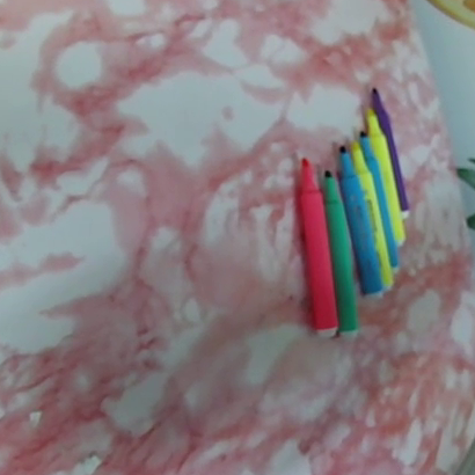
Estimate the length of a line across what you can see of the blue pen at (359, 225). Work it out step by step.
Actual span ≈ 11.8 cm
Edges: (343, 147), (374, 293)
Span in pixels = √((374 − 343)² + (293 − 147)²) = 149 px
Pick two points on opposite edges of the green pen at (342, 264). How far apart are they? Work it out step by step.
Actual span ≈ 11.5 cm
Edges: (332, 175), (350, 332)
Span in pixels = √((350 − 332)² + (332 − 175)²) = 158 px
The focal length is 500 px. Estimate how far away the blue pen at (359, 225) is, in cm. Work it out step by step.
Depth = focal length × actual span / span in pixels = 500 × 11.8 / 149 = 39.6 cm
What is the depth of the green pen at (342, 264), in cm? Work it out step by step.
Depth = focal length × actual span / span in pixels = 500 × 11.5 / 158 = 36.4 cm
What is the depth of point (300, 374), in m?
0.331
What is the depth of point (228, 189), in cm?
28.9
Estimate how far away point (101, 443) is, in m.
0.216
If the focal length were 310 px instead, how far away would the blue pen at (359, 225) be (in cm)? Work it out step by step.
Depth = focal length × actual span / span in pixels = 310 × 11.8 / 149 = 24.6 cm
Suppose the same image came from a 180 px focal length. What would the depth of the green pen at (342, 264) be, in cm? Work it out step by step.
Depth = focal length × actual span / span in pixels = 180 × 11.5 / 158 = 13.1 cm
